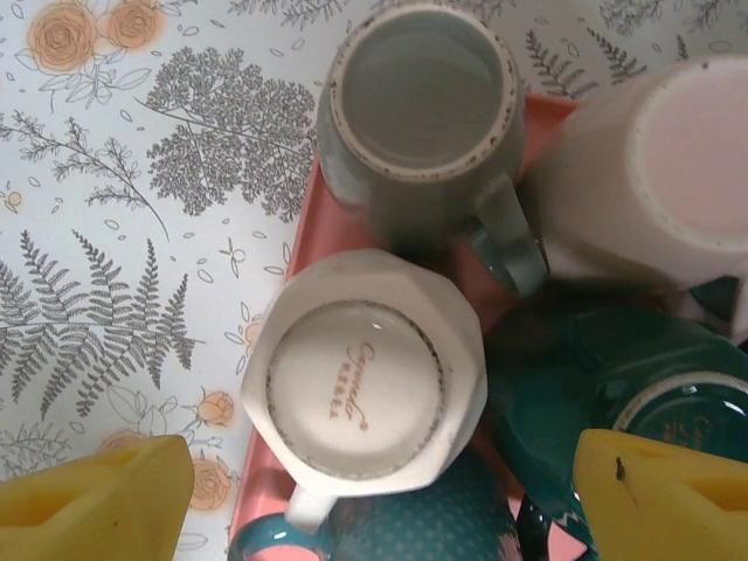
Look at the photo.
Q: If the gripper stays put, does the white mug at x=635, y=198 need to shift left to align with it?
A: Yes.
Q: Should the dark green mug at x=577, y=367 go left or right if it is to be horizontally centred in this photo?
A: left
Q: Within the camera frame, is the white mug at x=635, y=198 situated up or down from the dark green mug at x=577, y=367?
A: up
